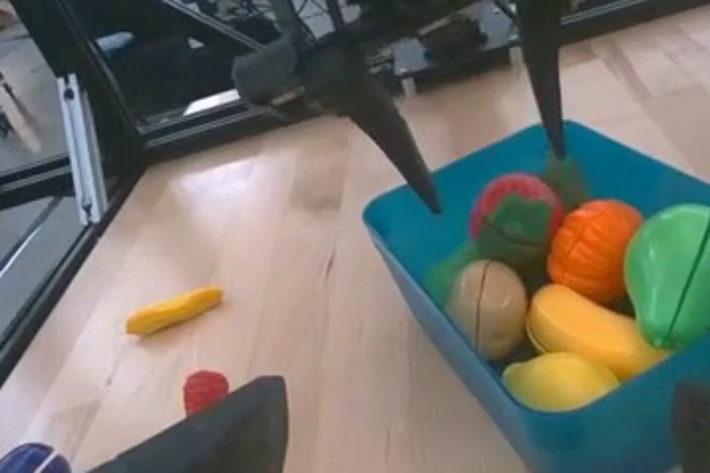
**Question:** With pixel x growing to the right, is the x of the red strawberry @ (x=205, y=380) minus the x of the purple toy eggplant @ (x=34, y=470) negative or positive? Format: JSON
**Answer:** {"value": "positive"}

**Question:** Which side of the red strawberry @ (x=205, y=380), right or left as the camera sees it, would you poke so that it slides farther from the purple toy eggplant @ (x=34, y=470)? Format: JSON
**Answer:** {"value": "left"}

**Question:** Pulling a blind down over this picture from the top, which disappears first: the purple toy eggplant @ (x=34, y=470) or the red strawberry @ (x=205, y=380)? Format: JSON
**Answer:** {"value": "the red strawberry"}

